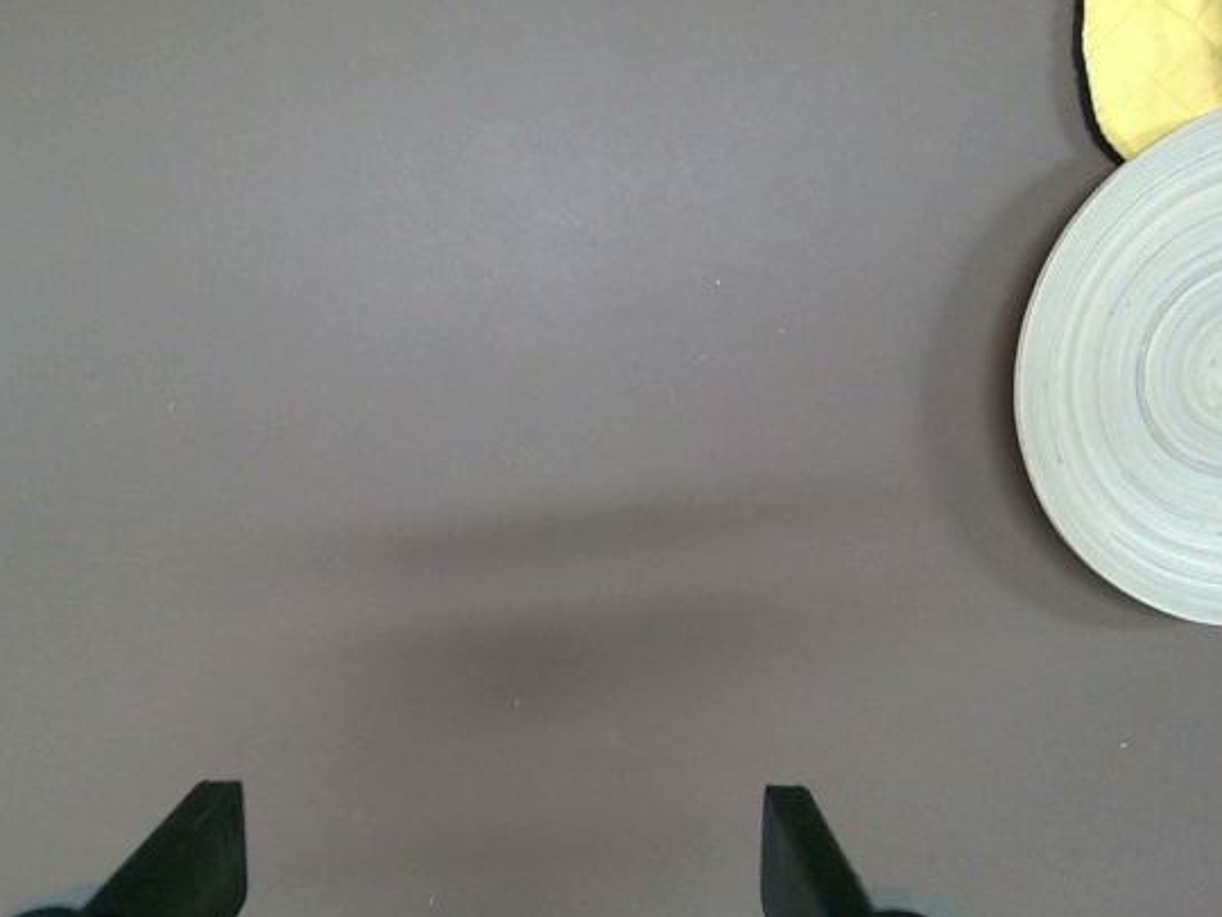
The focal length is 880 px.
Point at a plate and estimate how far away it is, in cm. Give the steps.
Location: (1148, 374)
Opposite edges: (1148, 148), (1148, 603)
Span in the image = 603 - 148 = 455 px
Physical span: about 26.1 cm
Distance from the camera = focal length * physical span / span in the image = 880 * 26.1 / 455 = 50.5 cm
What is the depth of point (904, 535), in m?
0.535
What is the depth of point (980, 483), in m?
0.530
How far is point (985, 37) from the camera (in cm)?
48.8
